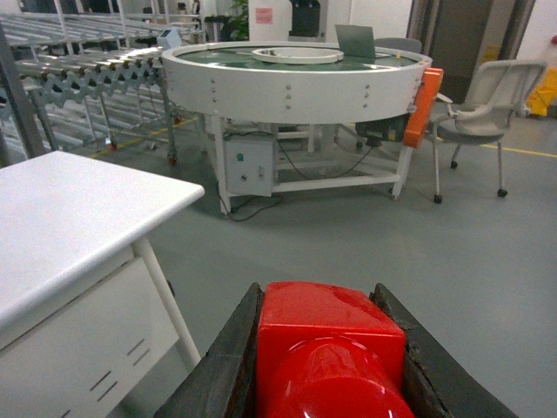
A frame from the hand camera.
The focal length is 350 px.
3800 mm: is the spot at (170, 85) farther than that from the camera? no
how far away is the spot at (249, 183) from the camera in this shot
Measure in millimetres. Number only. 1941
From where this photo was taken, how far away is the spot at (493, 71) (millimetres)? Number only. 1890
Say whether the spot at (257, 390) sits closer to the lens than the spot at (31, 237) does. yes
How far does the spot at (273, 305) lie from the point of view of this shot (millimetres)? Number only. 85
